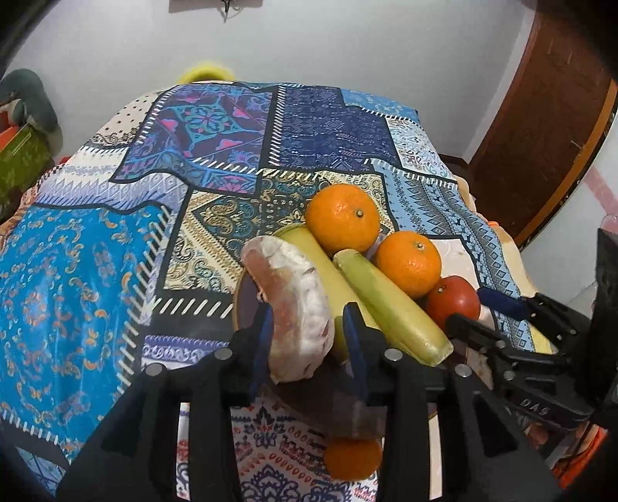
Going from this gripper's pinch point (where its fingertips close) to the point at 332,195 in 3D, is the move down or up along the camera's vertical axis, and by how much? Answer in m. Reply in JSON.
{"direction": "up", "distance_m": 0.078}

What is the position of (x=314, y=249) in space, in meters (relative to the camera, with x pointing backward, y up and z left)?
(-0.173, -0.001, -0.004)

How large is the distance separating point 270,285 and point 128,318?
11.6 cm

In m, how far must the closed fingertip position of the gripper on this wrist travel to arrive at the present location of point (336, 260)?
0.061

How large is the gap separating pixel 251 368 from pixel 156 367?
36mm

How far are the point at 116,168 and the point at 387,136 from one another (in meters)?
0.422

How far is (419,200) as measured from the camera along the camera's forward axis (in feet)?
1.029

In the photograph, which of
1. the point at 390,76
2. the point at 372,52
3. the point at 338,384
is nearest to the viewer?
the point at 338,384

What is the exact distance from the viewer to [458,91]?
115.0cm

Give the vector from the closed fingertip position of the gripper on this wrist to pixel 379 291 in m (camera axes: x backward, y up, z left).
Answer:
(-0.031, 0.005, -0.050)

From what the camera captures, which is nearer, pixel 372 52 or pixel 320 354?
pixel 320 354

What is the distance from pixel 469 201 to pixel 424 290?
1.062 ft

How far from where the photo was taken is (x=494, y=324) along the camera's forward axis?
0.197m

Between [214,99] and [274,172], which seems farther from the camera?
[214,99]

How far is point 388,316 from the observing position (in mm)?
151

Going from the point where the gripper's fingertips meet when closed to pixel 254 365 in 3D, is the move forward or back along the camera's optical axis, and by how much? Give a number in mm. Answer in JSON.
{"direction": "back", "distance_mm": 54}

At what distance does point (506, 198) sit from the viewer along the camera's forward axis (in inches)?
53.24

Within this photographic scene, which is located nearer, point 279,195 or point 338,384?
point 338,384

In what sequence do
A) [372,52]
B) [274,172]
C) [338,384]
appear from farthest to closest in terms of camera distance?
[372,52], [274,172], [338,384]

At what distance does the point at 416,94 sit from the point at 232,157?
145.4 cm

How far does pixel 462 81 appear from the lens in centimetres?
108.3

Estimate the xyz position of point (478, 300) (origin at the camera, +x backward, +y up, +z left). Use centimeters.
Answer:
(-15.5, -4.2, -13.8)

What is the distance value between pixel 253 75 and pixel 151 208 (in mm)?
1061

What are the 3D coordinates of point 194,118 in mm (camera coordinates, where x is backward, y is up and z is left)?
(-277, 188, 167)

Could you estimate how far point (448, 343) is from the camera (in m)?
0.135

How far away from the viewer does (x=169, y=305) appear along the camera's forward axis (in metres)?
0.155

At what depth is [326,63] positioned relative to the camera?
3.019 ft
